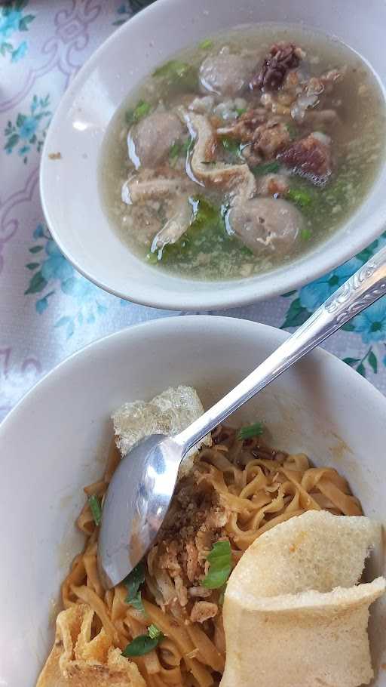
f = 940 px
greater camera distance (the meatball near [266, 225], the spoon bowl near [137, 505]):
The meatball.
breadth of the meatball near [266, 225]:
0.033m.
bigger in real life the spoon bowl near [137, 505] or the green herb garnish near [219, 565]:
The spoon bowl.
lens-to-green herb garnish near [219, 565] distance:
0.364m.
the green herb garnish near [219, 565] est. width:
0.010m.
